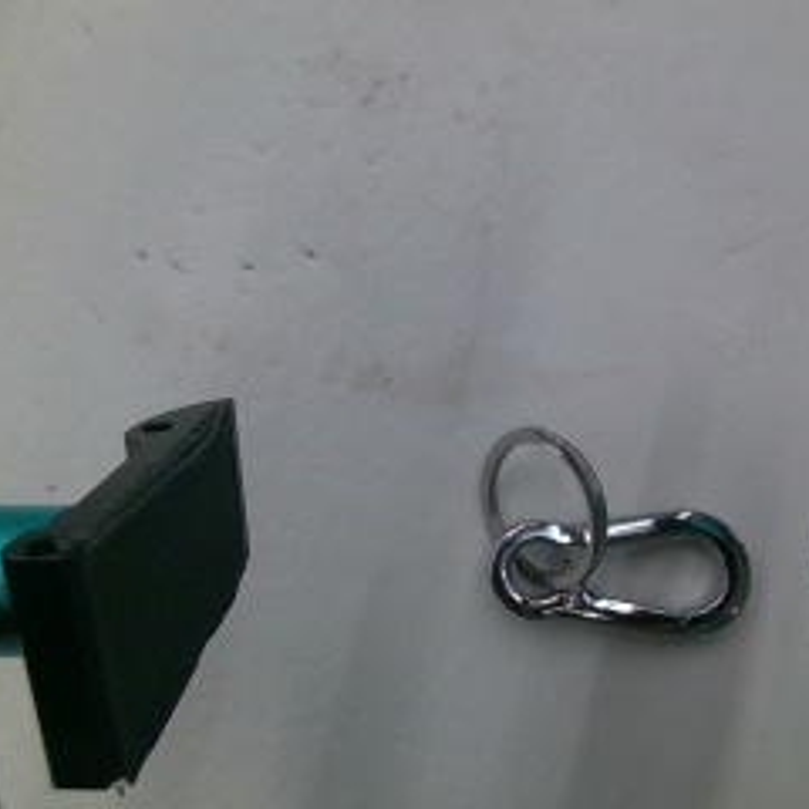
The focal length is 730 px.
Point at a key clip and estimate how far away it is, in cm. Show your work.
Position in the image: (567, 547)
Edges: (483, 496), (725, 622)
Size in the image = √((725 - 483)² + (622 - 496)²) = 273 px
Actual size ≈ 5.1 cm
Distance = focal length × actual size / size in the image = 730 × 5.1 / 273 = 13.6 cm
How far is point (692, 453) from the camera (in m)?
0.146
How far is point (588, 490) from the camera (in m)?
0.139
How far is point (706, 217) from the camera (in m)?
0.154
